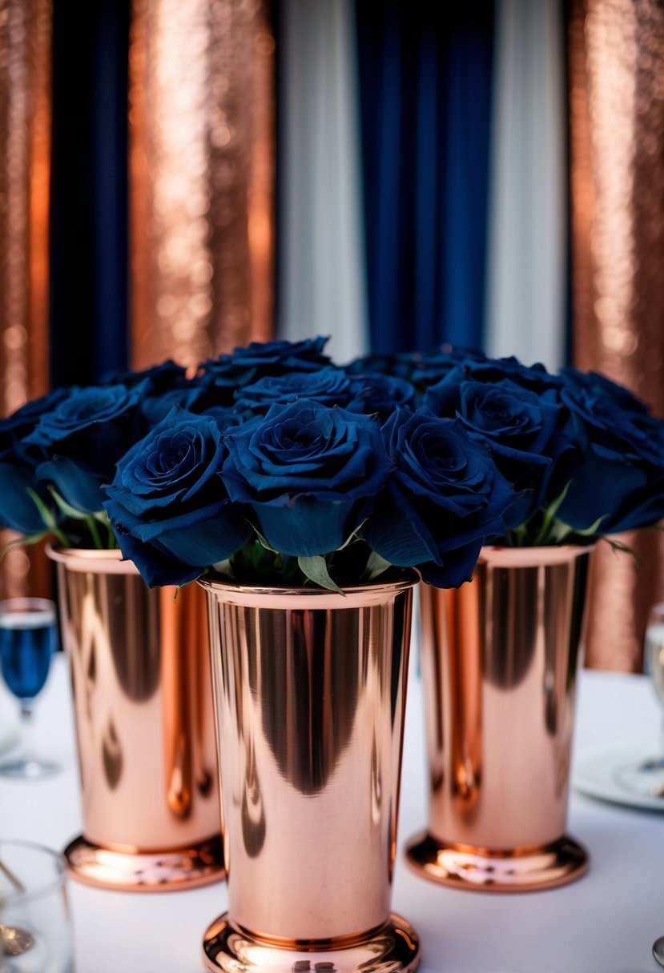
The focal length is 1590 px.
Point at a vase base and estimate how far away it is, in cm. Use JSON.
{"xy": [497, 864], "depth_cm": 90.1}
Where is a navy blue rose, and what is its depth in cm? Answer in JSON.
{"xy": [175, 501], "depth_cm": 74.1}
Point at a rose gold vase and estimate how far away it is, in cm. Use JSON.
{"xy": [139, 726], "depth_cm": 90.1}
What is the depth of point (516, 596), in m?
0.893
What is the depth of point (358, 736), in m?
0.783
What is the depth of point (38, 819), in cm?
99.4
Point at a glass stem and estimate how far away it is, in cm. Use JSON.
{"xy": [27, 730], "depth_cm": 112.1}
